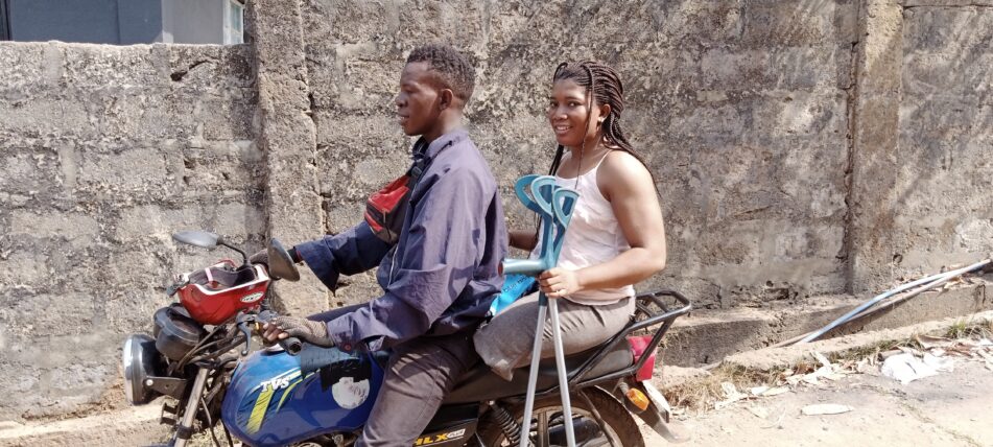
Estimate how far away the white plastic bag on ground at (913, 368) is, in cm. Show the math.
Edges: (881, 373), (936, 363)
Actual size ≈ 30.3 cm
Size in the image = √((936 − 881)² + (373 − 363)²) = 56 px
Focal length ≈ 780 px
Distance = focal length × actual size / size in the image = 780 × 30.3 / 56 = 422.0 cm
